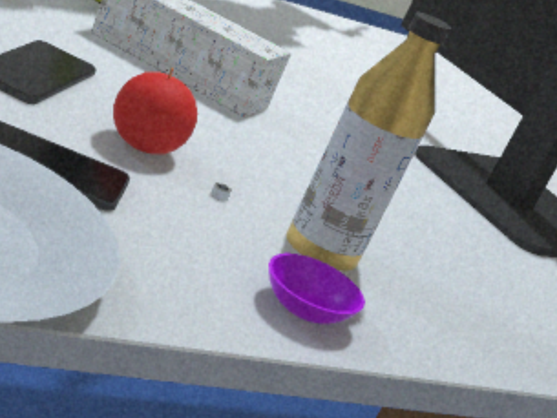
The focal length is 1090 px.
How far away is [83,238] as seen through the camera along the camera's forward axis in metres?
0.766

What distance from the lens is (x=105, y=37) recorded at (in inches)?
47.66

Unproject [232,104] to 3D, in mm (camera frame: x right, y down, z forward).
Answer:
(-49, -111, 1169)

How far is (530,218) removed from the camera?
1216 millimetres

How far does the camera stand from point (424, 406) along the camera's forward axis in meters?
0.834

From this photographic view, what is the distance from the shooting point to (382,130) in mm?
873

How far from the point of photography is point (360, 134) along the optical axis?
880mm

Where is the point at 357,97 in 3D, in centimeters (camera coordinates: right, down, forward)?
(6.2, -8.9, 88.4)

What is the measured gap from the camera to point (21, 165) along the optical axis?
0.818m

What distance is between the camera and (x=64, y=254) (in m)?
0.747

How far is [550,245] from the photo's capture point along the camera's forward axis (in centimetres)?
116.3

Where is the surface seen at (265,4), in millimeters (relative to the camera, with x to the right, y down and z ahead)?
(-20, -306, 1647)
